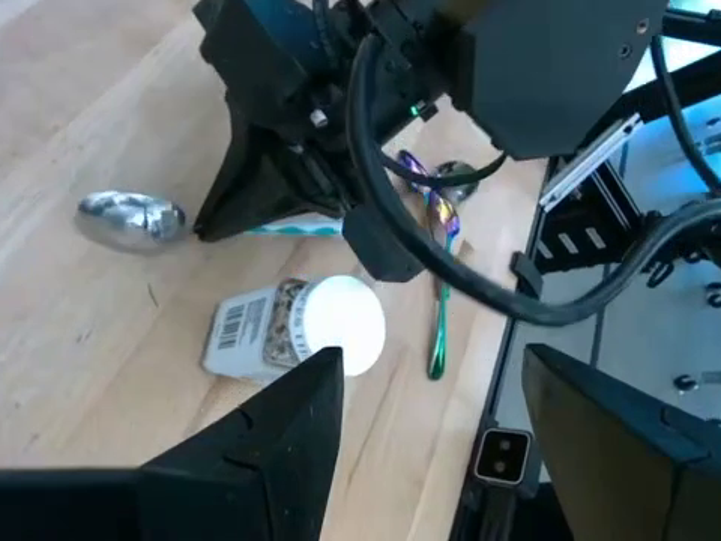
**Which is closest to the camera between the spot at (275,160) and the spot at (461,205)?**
spot at (275,160)

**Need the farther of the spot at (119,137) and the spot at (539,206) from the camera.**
spot at (539,206)

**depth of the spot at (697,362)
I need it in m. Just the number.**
3.273

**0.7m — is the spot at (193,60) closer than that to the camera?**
yes

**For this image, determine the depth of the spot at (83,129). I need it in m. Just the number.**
0.261

